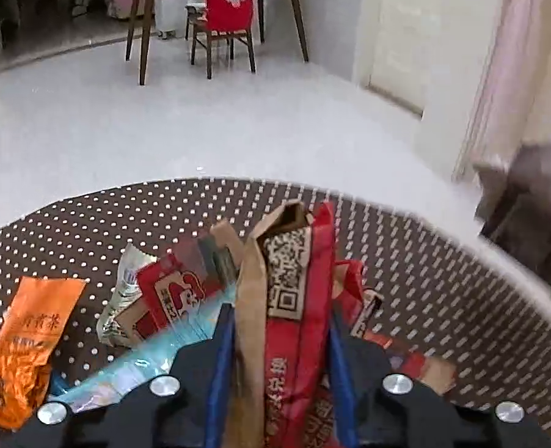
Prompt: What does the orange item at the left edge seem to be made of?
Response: It seems to be made of thin, crinkled plastic or foil.

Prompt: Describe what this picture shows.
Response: A dark gripper holds up a red and brown wrapper above a dotted surface scattered with other colourful packets, with a pale floor and furniture legs behind.

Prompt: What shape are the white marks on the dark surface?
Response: Small round dots

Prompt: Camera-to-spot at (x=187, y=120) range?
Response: That's 2129 mm.

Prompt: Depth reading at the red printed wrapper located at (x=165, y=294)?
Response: It's about 184 mm away.

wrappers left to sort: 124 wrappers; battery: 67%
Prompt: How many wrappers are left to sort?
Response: There are 124 wrappers left to sort.

